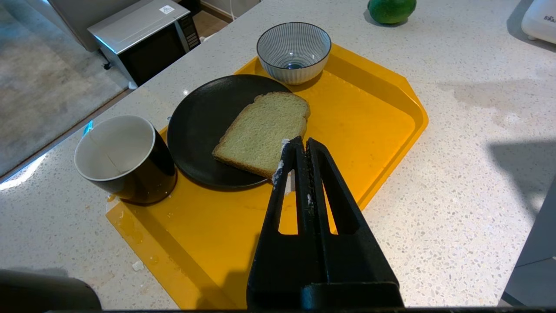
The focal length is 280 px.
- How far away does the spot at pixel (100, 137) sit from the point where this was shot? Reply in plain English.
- The depth is 32.8 cm.
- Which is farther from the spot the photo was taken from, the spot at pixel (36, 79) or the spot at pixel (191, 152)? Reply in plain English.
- The spot at pixel (36, 79) is deeper.
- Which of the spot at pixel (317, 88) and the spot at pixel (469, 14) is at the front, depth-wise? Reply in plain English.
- the spot at pixel (317, 88)
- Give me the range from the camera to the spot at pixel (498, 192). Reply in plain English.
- Close to 35.3 cm.
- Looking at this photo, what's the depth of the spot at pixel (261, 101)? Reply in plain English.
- It's 41.7 cm away.
